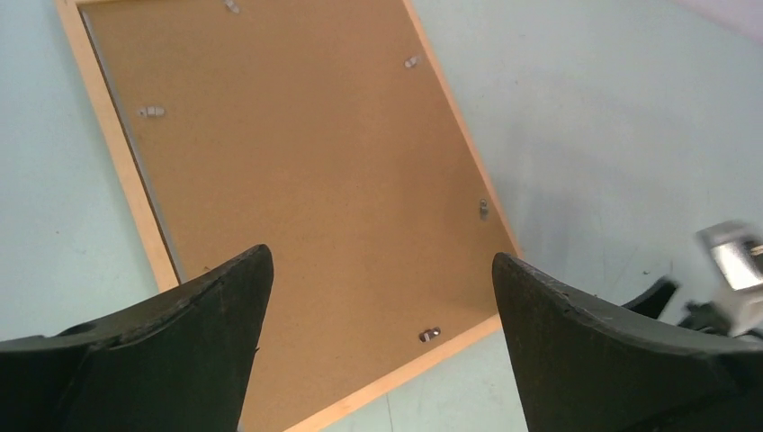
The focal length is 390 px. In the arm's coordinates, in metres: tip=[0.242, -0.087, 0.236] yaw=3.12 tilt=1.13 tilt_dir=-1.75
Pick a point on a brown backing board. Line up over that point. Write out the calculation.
Brown backing board: pixel (306, 150)
Where the gripper would land: (307, 288)
Error right in the image ≈ -0.006 m
Error up in the image ≈ 0.136 m
Image right, in the arm's axes = (cos(yaw), sin(yaw)) = (cos(3.12), sin(3.12)) = (-1.000, 0.022)
Image up, in the arm's axes = (-sin(yaw), cos(yaw)) = (-0.022, -1.000)
Move = error right * image right + error up * image up = -0.006 * (-1.000, 0.022) + 0.136 * (-0.022, -1.000) = (0.003, -0.136) m
Target = tip + move = (0.242, -0.087) + (0.003, -0.136) = (0.245, -0.223) m
Distance to move = sqrt(0.003^2 + (-0.136)^2) = 0.136 m
Lined up before moving (within 0.02 m)? 0.136 >= 0.02, so no
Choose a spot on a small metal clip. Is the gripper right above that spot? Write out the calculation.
Small metal clip: pixel (149, 112)
Where the gripper would land: (307, 288)
Error right in the image ≈ -0.147 m
Error up in the image ≈ 0.156 m
Image right, in the arm's axes = (cos(yaw), sin(yaw)) = (cos(3.12), sin(3.12)) = (-1.000, 0.022)
Image up, in the arm's axes = (-sin(yaw), cos(yaw)) = (-0.022, -1.000)
Move = error right * image right + error up * image up = -0.147 * (-1.000, 0.022) + 0.156 * (-0.022, -1.000) = (0.144, -0.159) m
Target = tip + move = (0.242, -0.087) + (0.144, -0.159) = (0.386, -0.246) m
Distance to move = sqrt(0.144^2 + (-0.159)^2) = 0.215 m
Lined up (within 0.02 m)? 0.215 >= 0.02, so no
